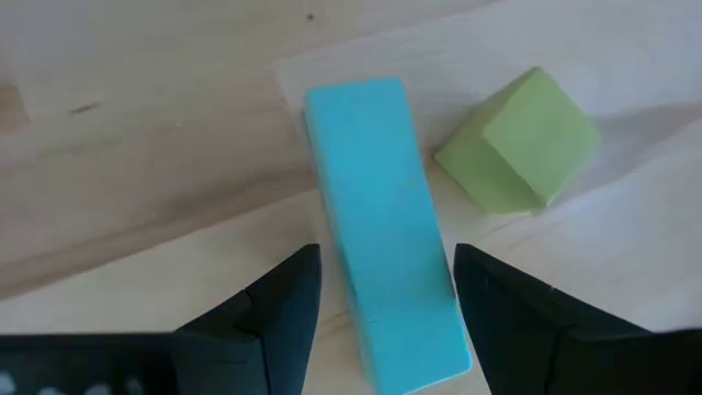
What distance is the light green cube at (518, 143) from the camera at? About 9.3 cm
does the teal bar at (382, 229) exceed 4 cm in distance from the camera Yes
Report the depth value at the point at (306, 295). About 8.6 cm
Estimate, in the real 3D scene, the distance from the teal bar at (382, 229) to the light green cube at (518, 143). About 4.2 cm
